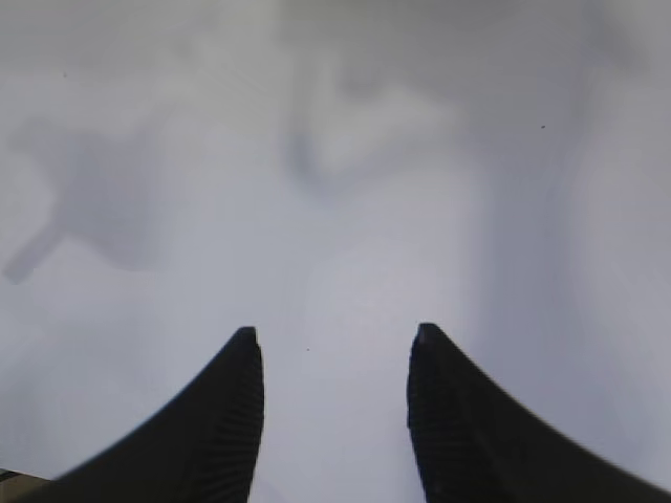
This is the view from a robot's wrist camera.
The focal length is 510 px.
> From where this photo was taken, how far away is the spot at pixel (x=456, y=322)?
Somewhere near 299 mm.
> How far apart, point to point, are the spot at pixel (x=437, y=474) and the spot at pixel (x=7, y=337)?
~349 mm
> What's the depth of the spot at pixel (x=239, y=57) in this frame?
287 mm or so.
